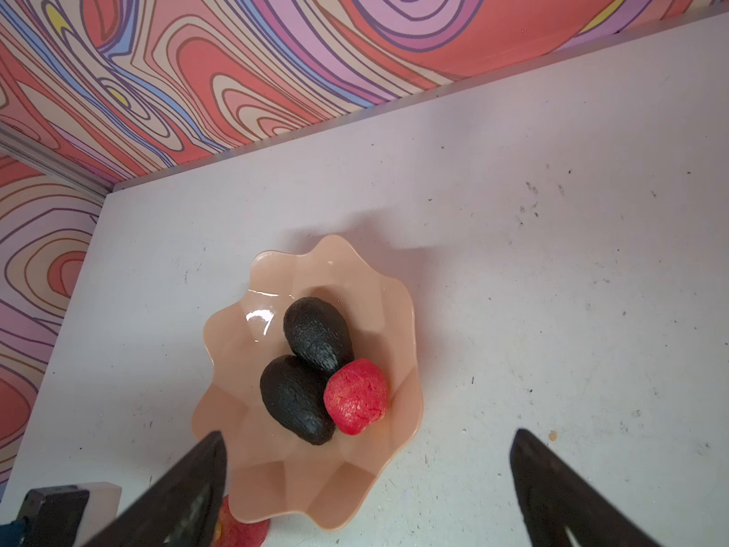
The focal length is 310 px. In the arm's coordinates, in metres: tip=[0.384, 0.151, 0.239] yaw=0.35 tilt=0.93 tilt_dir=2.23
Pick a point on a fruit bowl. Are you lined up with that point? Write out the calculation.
Fruit bowl: at (291, 475)
Spot straight below the gripper: (453, 421)
Gap right in the image ≈ -0.152 m
Gap up in the image ≈ -0.044 m
Image right, in the arm's axes = (cos(yaw), sin(yaw)) = (cos(0.35), sin(0.35)) = (0.939, 0.343)
Image up, in the arm's axes = (-sin(yaw), cos(yaw)) = (-0.343, 0.939)
Move = gap right × image right + gap up × image up = -0.152 × (0.939, 0.343) + (-0.044) × (-0.343, 0.939) = (-0.128, -0.093) m
Target = tip + move = (0.384, 0.151) + (-0.128, -0.093) = (0.256, 0.058) m
Distance to move = √((-0.128)² + (-0.093)²) = 0.158 m
Lined up (within 0.02 m)? 0.158 ≥ 0.02, so no
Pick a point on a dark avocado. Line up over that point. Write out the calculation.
Dark avocado: at (291, 382)
Spot straight below the gripper: (453, 421)
Gap right in the image ≈ -0.146 m
Gap up in the image ≈ 0.033 m
Image right, in the arm's axes = (cos(yaw), sin(yaw)) = (cos(0.35), sin(0.35)) = (0.939, 0.343)
Image up, in the arm's axes = (-sin(yaw), cos(yaw)) = (-0.343, 0.939)
Move = gap right × image right + gap up × image up = -0.146 × (0.939, 0.343) + 0.033 × (-0.343, 0.939) = (-0.148, -0.019) m
Target = tip + move = (0.384, 0.151) + (-0.148, -0.019) = (0.236, 0.132) m
Distance to move = √((-0.148)² + (-0.019)²) = 0.149 m
Lined up before the move (within 0.02 m)? 0.149 ≥ 0.02, so no
